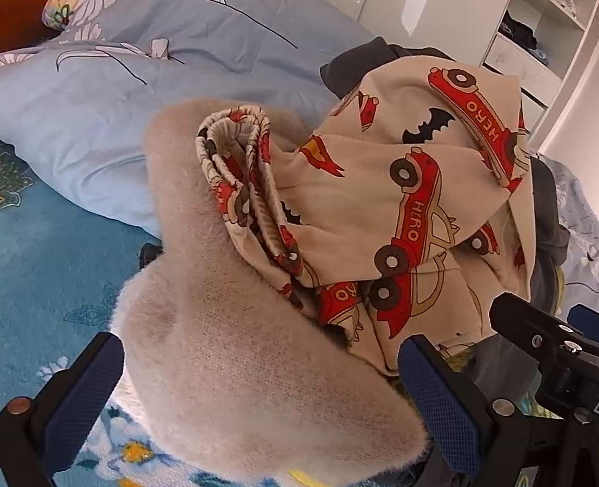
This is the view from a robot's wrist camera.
**what depth is the spot at pixel x=162, y=6 at
Tell me briefly.**
It's roughly 481 millimeters from the lens.

**whats closer to the camera the spot at pixel x=223, y=135 or the spot at pixel x=454, y=125
Tell me briefly.**
The nearer one is the spot at pixel x=223, y=135.

**If I'm looking through this camera, how far away is the spot at pixel x=238, y=122? Tell me briefly.**
Roughly 186 millimeters.

**How far off is the spot at pixel x=416, y=27 from whoever took this picture? Tell me briefly.**
1125 millimeters, roughly.

**The spot at pixel x=44, y=66 — depth? Tell me briefly.**
259 millimeters or so.

**Between the spot at pixel x=162, y=6 and the spot at pixel x=416, y=27, what's the distance? Tell me briefly.**
Around 1097 millimeters.

**In three-dimensional space, how far apart are the spot at pixel x=454, y=125 and the spot at pixel x=44, y=66? Tell me briefly.**
~429 millimeters

**The spot at pixel x=177, y=69 is how far from the camera? Tell me briefly.**
Around 338 millimeters.

